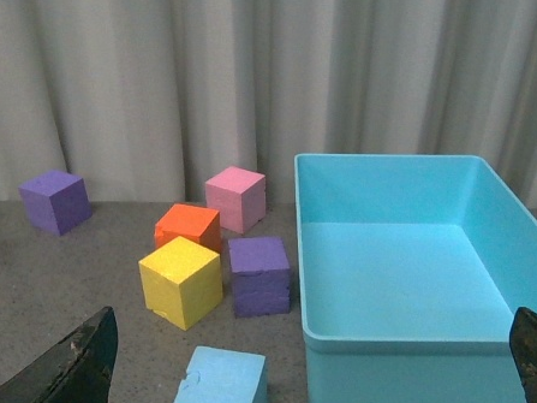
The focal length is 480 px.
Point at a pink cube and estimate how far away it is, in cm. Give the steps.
Location: (236, 189)
Edges: (235, 167), (235, 231)
Apparent size = 231 − 167 = 64 px
Physical size ≈ 9.0 cm
Distance = focal length × physical size ÷ apparent size = 480 × 9.0 ÷ 64 = 67.5 cm
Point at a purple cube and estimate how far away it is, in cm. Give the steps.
Location: (54, 197)
Edges: (27, 215), (84, 189)
Apparent size = √((84 − 27)² + (215 − 189)²) = 63 px
Physical size ≈ 8.5 cm
Distance = focal length × physical size ÷ apparent size = 480 × 8.5 ÷ 63 = 64.8 cm
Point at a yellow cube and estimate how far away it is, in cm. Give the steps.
Location: (180, 272)
Edges: (158, 249), (207, 312)
Apparent size = √((207 − 158)² + (312 − 249)²) = 80 px
Physical size ≈ 8.3 cm
Distance = focal length × physical size ÷ apparent size = 480 × 8.3 ÷ 80 = 49.8 cm
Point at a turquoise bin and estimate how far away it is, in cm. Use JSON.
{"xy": [423, 254], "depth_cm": 59.8}
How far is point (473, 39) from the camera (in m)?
0.66
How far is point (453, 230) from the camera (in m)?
0.65
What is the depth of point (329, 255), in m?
0.60
